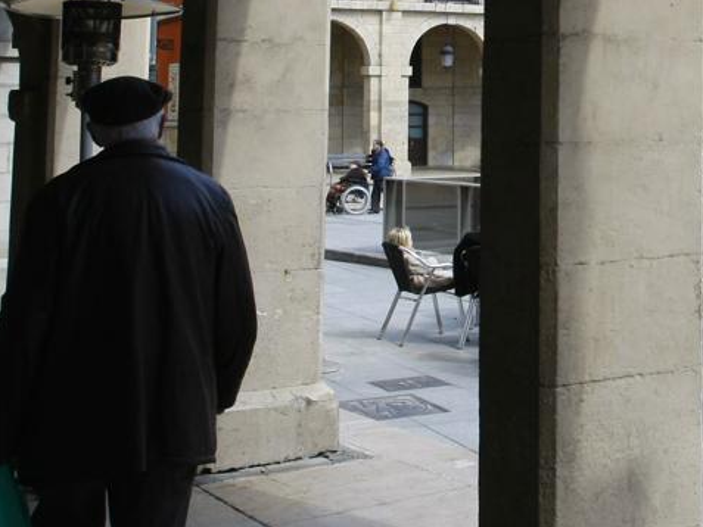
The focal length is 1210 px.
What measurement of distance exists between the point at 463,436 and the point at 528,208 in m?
3.02

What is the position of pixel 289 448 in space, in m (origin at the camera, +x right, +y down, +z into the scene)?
(-0.28, 0.85, 5.77)

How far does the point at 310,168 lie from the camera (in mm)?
5711

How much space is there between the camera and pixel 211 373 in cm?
305

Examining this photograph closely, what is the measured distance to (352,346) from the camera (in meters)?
9.17

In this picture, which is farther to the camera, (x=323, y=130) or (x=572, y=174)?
(x=323, y=130)

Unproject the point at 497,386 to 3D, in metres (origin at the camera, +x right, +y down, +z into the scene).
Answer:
(0.44, 0.36, 3.66)

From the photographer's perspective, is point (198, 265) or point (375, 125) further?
point (375, 125)

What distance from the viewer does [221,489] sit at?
17.7 ft

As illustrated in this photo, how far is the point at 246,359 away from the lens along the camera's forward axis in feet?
10.0

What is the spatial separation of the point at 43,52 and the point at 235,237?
17.8ft

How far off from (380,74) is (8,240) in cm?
2047

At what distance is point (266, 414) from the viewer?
5.69 metres

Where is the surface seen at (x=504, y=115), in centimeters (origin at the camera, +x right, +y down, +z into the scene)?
(46, -44, 356)

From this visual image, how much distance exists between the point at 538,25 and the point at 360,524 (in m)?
2.29

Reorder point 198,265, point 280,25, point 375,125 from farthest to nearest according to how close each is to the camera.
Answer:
point 375,125, point 280,25, point 198,265

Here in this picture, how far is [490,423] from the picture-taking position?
3.70m

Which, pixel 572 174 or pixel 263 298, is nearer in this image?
pixel 572 174

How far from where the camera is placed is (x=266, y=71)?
5.53 meters

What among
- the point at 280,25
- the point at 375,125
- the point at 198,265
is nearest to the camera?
the point at 198,265

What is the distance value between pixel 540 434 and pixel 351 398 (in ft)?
12.7

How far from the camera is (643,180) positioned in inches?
141

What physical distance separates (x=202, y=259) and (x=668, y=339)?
4.96 ft
